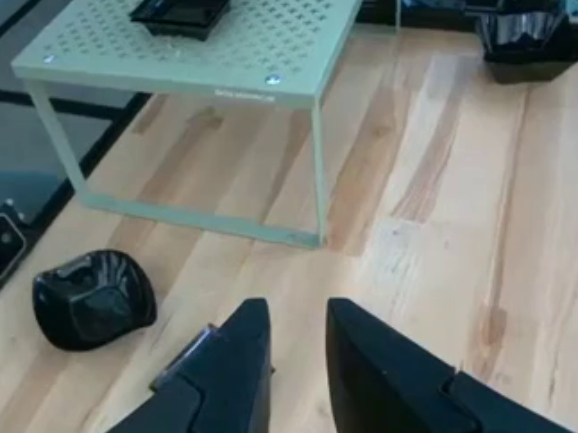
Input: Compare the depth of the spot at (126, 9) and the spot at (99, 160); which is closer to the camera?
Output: the spot at (126, 9)
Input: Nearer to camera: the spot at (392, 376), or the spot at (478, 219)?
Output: the spot at (392, 376)
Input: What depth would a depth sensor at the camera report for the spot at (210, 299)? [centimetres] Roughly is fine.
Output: 44 cm
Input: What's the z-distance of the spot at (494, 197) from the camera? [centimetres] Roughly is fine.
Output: 49 cm
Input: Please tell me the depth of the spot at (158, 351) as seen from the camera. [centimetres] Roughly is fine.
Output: 42 cm
